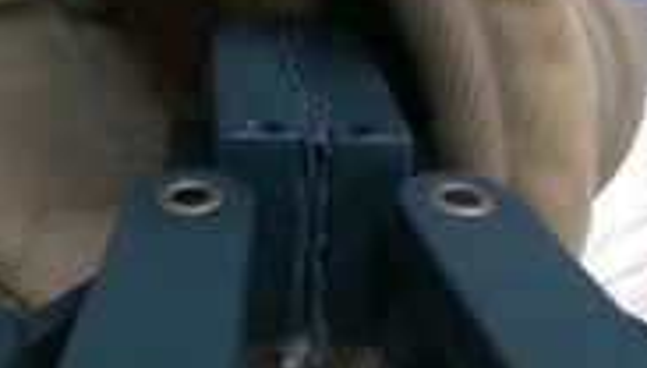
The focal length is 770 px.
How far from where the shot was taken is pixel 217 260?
0.224 feet

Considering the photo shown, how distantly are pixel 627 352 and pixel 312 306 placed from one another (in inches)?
1.47

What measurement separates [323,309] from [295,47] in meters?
0.037

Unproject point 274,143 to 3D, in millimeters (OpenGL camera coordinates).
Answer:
(-6, 5, -84)

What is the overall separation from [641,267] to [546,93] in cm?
17.2

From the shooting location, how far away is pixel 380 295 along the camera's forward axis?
9.0 cm

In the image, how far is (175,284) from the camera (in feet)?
0.213

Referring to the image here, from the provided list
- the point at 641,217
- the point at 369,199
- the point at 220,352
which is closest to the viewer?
the point at 220,352

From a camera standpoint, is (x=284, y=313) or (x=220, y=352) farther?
(x=284, y=313)

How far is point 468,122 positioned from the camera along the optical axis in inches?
3.77

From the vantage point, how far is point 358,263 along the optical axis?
0.293 feet

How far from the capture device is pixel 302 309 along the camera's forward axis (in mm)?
90

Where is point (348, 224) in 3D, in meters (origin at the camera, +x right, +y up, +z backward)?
(0.002, -0.004, -0.088)

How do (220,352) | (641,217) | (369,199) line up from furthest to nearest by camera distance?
1. (641,217)
2. (369,199)
3. (220,352)

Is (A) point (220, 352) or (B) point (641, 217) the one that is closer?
(A) point (220, 352)

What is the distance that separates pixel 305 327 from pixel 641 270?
187 millimetres

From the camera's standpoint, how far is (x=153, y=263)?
0.067 m

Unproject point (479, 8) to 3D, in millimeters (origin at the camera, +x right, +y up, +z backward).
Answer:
(19, 21, -94)

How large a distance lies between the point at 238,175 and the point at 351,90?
0.019 metres

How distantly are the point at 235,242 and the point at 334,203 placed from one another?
19 mm

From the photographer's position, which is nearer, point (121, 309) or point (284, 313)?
point (121, 309)

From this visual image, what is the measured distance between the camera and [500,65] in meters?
0.095

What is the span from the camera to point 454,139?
0.097m
